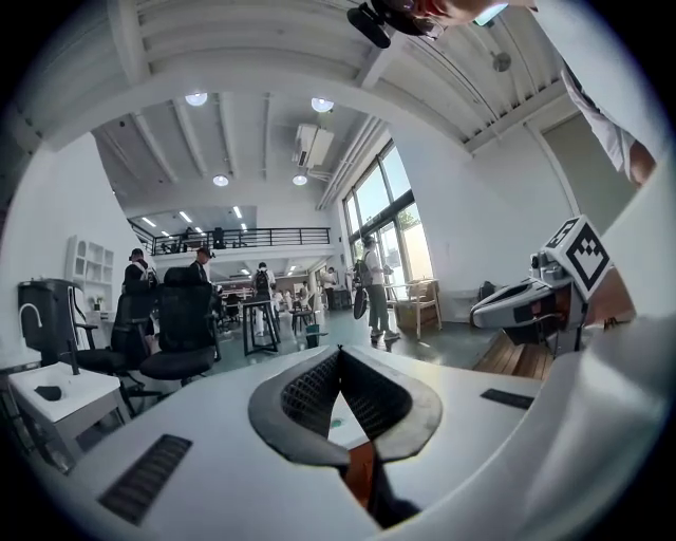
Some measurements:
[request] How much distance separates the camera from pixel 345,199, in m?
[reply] Roughly 6.55 m.
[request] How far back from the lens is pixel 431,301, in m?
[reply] Roughly 2.21 m.
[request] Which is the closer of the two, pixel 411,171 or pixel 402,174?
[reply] Pixel 411,171.
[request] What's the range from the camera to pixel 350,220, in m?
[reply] Roughly 6.39 m.
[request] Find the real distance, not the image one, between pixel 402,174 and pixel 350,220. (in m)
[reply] Roughly 3.05 m.
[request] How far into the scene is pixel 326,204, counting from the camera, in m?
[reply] Roughly 7.12 m.
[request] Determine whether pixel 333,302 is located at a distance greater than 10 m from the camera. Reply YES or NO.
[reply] NO.
